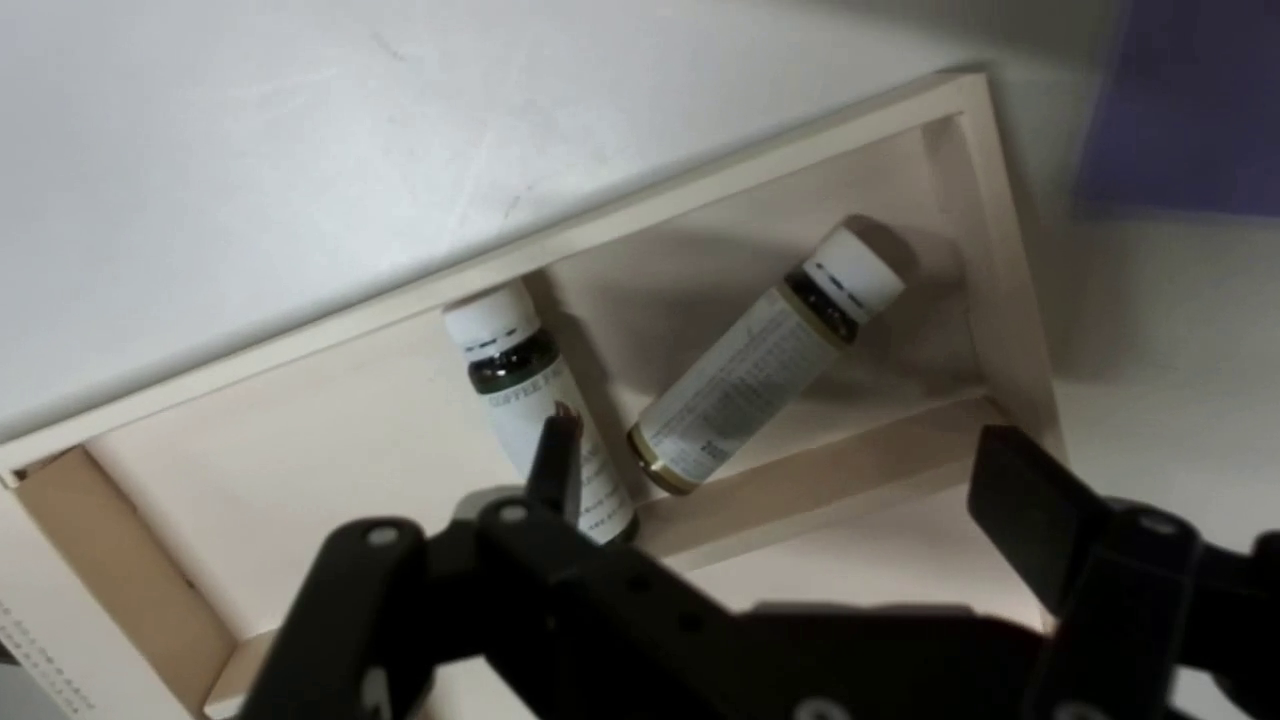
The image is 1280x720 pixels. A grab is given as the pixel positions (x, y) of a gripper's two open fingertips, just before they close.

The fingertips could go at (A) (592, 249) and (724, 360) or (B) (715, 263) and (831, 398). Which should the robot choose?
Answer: B

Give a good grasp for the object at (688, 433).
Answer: [[686, 302], [810, 408]]

